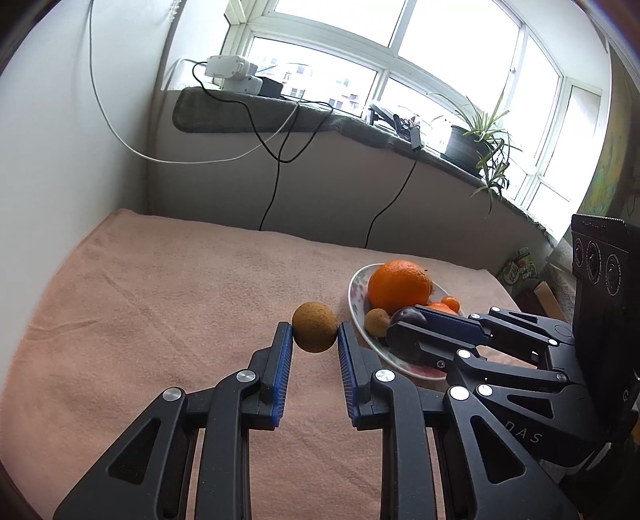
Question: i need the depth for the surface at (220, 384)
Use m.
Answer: 0.073 metres from the camera.

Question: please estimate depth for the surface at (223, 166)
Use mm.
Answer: Around 416 millimetres.

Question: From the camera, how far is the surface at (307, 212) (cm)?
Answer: It's 49.9 centimetres away.

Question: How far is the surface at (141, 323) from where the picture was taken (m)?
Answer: 0.184 metres from the camera.

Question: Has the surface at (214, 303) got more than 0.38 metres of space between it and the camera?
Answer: No

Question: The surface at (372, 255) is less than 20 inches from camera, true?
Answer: Yes

